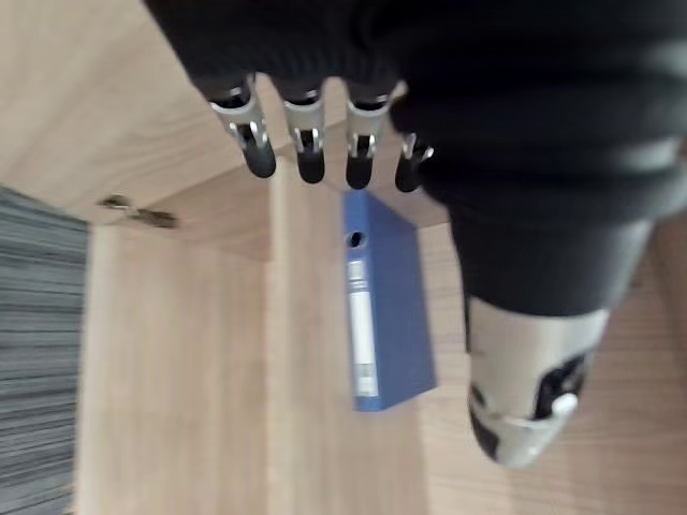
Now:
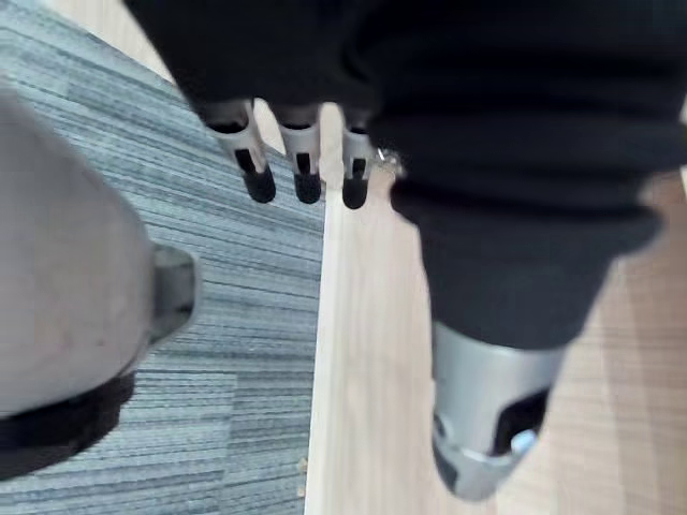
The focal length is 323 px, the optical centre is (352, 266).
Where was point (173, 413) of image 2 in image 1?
out of view
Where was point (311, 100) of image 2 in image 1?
on the gripper
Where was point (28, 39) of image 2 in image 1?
out of view
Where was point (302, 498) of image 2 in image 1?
out of view
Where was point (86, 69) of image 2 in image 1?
out of view
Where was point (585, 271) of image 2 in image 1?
on the gripper
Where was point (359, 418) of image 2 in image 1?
[124, 437]
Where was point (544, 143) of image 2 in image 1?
on the gripper
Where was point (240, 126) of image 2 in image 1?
on the gripper
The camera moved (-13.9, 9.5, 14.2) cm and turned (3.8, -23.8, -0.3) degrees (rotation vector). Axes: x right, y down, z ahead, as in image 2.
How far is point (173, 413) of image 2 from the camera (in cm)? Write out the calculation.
Same point in image 1: out of view, so can't triangulate
Estimated depth ≈ 38.6 cm
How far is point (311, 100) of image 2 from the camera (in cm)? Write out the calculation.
Same point in image 1: it moves with the camera, so can't triangulate
Estimated depth ≈ 6.1 cm
